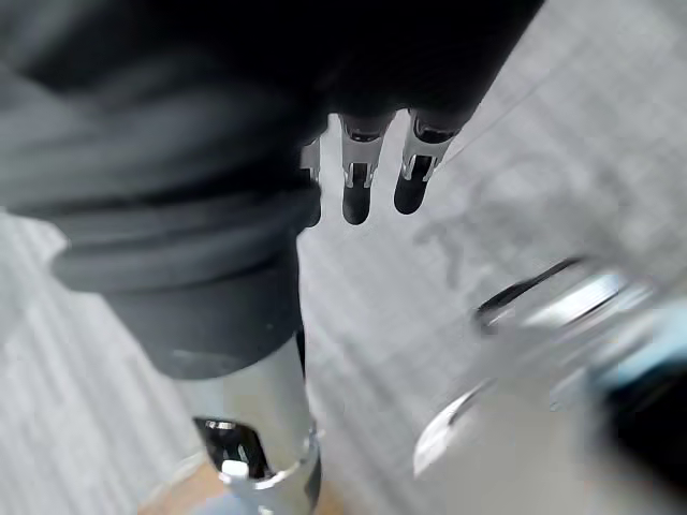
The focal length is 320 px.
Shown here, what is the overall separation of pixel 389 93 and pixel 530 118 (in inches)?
19.73

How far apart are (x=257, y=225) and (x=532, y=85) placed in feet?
1.767

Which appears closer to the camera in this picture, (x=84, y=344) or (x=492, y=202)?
(x=492, y=202)

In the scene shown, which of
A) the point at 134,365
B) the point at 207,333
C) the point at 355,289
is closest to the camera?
the point at 207,333

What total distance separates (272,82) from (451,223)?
0.480m

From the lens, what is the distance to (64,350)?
930 mm

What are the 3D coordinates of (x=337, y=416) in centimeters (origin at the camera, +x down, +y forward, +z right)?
(25.9, 57.1, 0.4)

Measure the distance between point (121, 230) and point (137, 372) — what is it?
0.916 m

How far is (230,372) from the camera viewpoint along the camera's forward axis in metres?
0.077

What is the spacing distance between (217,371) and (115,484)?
1.106 metres

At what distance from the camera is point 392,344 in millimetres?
528

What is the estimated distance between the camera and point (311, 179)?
0.075 m

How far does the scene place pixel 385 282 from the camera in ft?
1.743

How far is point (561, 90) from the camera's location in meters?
0.431

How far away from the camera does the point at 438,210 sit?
497 mm

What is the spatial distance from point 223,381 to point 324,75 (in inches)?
2.66

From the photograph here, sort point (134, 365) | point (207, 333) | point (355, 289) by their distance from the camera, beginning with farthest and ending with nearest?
point (134, 365), point (355, 289), point (207, 333)

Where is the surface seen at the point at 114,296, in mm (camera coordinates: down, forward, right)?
(5, 61, -42)

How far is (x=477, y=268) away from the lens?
1.559 feet

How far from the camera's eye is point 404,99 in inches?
2.41

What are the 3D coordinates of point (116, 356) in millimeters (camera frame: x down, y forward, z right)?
(224, 837, -567)

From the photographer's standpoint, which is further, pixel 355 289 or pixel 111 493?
pixel 111 493
